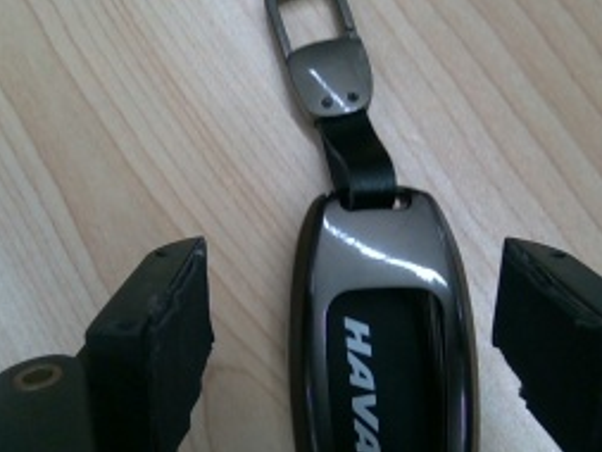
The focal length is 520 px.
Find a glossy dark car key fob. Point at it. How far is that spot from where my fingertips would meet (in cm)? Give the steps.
Where the fingertips would meet: pixel (348, 284), depth ≈ 11.2 cm
Glossy dark car key fob: pixel (381, 343), depth ≈ 11.6 cm
Forward = object depth - fingertip depth = 11.6 - 11.2 = 0.4 cm
Right of the fingertips ≈ 0.8 cm
Down from the fingertips ≈ 1.4 cm
Straight-line distance = sqrt(forward^2 + right^2 + down^2) = sqrt(0.4^2 + 0.8^2 + 1.4^2) = 1.7 cm
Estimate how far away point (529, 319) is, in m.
0.08
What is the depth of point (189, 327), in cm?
8.1
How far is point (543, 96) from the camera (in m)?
0.14
